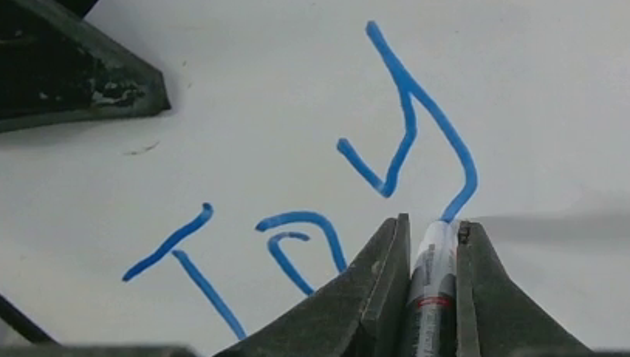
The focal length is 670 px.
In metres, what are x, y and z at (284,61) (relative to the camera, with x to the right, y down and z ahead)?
(-0.008, -0.034, 0.200)

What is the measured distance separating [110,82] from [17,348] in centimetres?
17.3

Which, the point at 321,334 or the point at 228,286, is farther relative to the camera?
the point at 228,286

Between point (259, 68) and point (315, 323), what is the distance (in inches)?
4.82

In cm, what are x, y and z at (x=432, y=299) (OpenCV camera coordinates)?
(2.0, 2.0, 11.3)

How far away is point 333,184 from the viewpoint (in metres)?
0.20

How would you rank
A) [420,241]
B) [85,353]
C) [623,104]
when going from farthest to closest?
1. [420,241]
2. [623,104]
3. [85,353]

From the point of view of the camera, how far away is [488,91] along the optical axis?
0.615 ft

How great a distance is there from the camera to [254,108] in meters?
0.20

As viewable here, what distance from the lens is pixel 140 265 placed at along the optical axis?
223 mm

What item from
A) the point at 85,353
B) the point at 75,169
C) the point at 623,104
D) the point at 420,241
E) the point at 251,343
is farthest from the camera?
the point at 75,169

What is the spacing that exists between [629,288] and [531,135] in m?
0.06

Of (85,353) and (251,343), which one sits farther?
(251,343)

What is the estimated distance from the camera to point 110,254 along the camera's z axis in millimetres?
225

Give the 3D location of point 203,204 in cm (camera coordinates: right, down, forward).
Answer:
(-3.2, 0.8, 21.5)

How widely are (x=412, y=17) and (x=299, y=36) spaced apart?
33mm

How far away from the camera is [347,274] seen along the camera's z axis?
0.366ft

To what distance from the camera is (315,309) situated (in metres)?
0.10

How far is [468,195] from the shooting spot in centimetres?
19.5

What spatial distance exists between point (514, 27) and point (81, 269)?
15.2cm

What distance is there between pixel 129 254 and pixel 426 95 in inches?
4.10

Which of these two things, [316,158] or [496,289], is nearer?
[496,289]

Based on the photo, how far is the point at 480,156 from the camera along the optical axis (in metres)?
0.19
